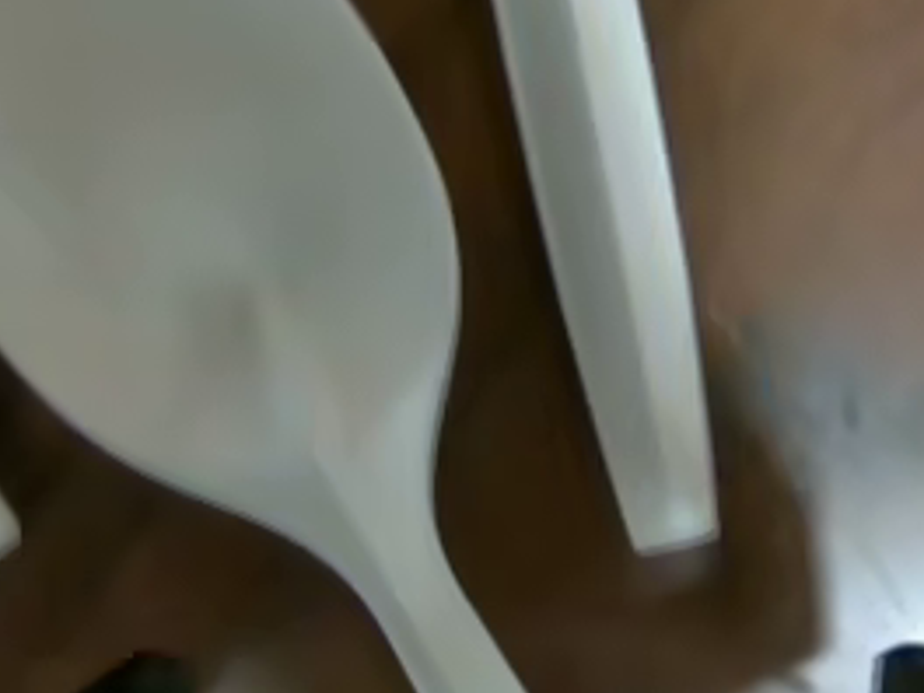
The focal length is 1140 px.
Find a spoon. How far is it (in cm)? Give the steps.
Position in the image: (148, 124)
Edge pixels: (117, 453), (453, 246)
Size in the image = √((453 - 117)² + (453 - 246)²) = 395 px
Physical size ≈ 3.3 cm
Depth = focal length · physical size / size in the image = 1140 · 3.3 / 395 = 9.5 cm
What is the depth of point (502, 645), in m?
0.105
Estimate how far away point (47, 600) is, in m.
0.103
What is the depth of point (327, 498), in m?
0.099
